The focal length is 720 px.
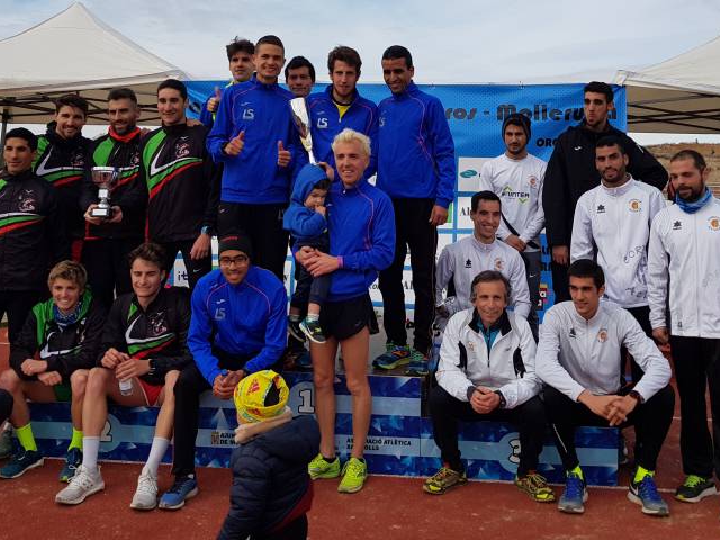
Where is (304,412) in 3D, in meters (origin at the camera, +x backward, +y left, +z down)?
(-4.67, 0.36, 0.92)

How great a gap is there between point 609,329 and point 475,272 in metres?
1.00

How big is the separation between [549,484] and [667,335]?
1128 millimetres

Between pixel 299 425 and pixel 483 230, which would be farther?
pixel 483 230

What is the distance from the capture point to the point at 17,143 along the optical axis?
15.7ft

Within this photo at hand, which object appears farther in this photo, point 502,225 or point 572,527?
point 502,225

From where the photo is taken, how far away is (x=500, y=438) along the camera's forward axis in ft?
14.4

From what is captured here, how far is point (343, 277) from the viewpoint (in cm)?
412

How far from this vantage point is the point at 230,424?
181 inches

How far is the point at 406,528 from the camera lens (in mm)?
3725

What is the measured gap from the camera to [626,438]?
5200 millimetres

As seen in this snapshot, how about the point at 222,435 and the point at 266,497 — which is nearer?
the point at 266,497

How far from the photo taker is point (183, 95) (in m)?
4.78

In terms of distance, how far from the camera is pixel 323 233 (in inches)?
162

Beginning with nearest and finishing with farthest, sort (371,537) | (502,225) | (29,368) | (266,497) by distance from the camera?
(266,497) → (371,537) → (29,368) → (502,225)

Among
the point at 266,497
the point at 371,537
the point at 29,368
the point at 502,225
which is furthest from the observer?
the point at 502,225

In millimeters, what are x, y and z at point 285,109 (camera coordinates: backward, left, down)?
(-4680, 486, -1040)

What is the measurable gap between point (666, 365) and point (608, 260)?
719 millimetres

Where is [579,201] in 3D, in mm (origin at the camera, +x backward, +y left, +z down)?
(-4524, -1363, -422)

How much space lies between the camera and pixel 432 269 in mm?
4855

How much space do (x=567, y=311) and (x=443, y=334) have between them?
73 centimetres

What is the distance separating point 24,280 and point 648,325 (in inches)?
158

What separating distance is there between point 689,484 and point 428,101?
2.78 m
